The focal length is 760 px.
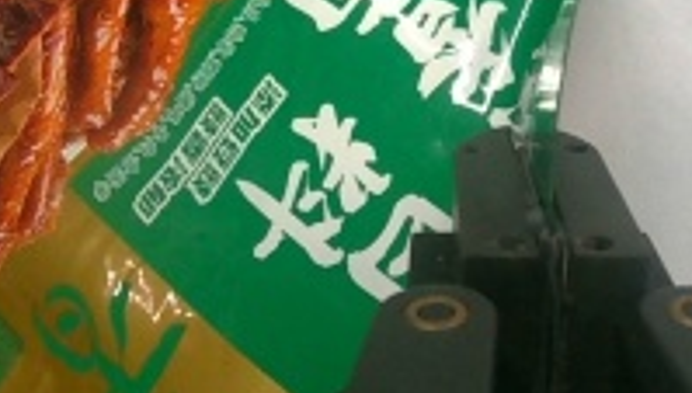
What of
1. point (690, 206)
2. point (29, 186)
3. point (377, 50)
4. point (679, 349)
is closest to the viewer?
point (679, 349)

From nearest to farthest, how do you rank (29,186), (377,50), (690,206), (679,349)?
(679,349) → (690,206) → (377,50) → (29,186)

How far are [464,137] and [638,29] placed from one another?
0.040m

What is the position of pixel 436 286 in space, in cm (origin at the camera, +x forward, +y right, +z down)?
(7.7, 0.9, 0.9)

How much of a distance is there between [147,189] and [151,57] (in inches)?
1.19

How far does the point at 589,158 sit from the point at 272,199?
0.212 ft

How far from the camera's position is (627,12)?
13.8 cm

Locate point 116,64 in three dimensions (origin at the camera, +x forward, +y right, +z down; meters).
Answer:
(0.170, -0.049, -0.029)

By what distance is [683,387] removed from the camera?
0.059 metres

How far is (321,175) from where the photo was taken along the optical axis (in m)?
0.142

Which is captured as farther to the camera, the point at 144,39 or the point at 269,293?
the point at 144,39

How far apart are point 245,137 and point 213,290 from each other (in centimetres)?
3.0

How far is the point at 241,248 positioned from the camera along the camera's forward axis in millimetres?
144

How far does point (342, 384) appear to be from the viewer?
0.130m

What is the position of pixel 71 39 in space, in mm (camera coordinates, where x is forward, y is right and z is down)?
(178, -61, -36)

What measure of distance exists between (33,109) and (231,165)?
0.177 ft

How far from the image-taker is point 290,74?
151 millimetres

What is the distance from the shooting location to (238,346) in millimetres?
139

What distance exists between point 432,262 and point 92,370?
8.8cm

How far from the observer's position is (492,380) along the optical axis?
0.063 m

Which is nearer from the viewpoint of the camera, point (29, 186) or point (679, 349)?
point (679, 349)

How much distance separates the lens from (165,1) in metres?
0.170

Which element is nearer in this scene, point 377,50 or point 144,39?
point 377,50
